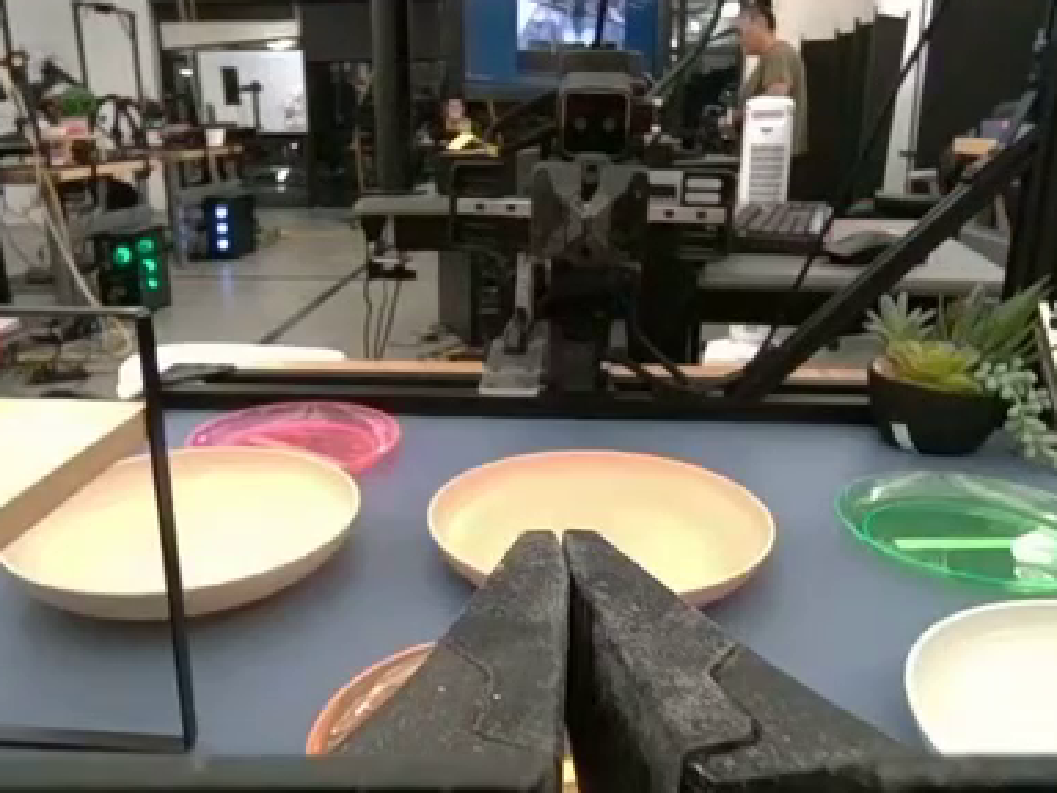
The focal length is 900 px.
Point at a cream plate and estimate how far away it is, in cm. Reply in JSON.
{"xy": [265, 497], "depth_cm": 56.8}
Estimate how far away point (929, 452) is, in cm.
67.4
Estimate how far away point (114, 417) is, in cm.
30.6
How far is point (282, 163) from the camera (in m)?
5.504
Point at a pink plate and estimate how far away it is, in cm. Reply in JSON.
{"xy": [345, 430], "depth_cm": 70.4}
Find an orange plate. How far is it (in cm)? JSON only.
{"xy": [681, 519], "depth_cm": 54.5}
